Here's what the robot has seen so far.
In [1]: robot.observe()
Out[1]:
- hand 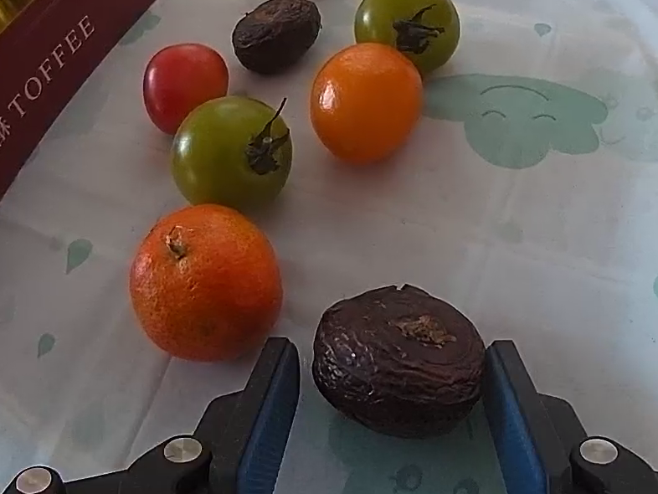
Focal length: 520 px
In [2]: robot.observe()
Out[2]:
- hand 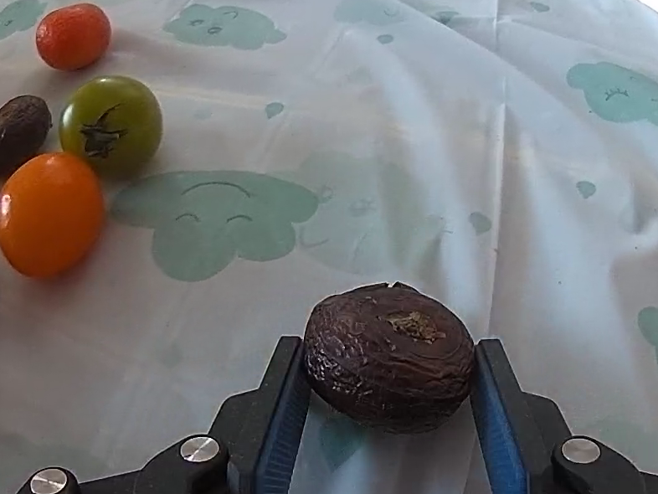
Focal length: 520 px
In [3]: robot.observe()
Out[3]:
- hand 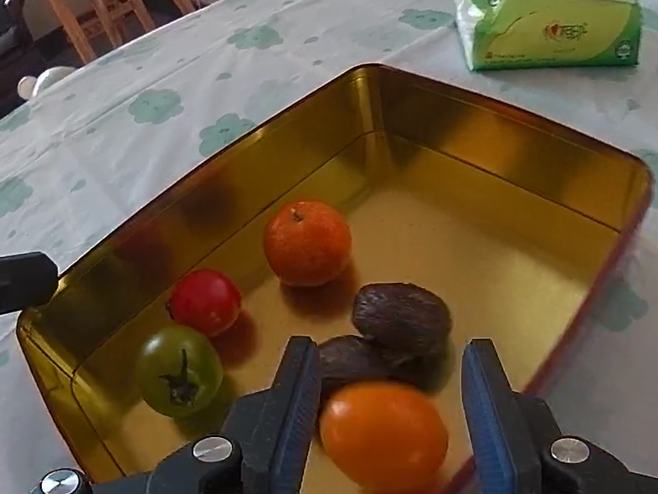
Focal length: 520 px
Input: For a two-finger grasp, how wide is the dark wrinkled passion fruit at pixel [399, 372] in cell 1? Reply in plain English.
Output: 1.5 inches or so.
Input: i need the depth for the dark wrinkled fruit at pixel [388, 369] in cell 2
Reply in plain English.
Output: 4.0 inches.
